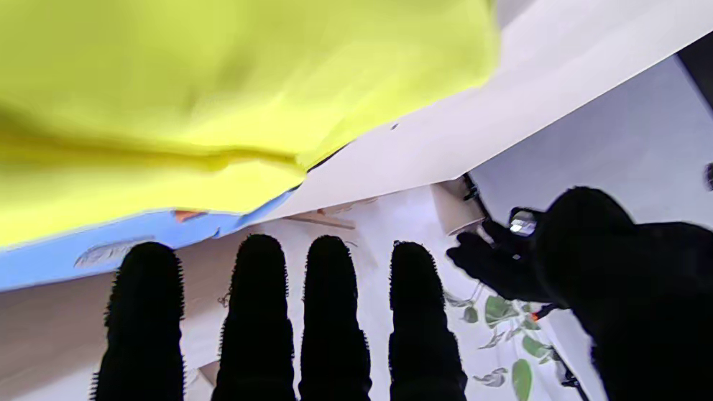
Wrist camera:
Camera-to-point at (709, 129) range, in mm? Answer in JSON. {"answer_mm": 820}
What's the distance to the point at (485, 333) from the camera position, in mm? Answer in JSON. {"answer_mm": 871}
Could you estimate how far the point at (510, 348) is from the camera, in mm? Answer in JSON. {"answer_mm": 884}
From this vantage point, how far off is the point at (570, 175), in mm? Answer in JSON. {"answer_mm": 976}
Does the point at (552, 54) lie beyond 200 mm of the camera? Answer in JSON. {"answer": true}
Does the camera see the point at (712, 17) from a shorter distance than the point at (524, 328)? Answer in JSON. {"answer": true}
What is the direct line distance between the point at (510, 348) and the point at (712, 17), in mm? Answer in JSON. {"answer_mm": 702}
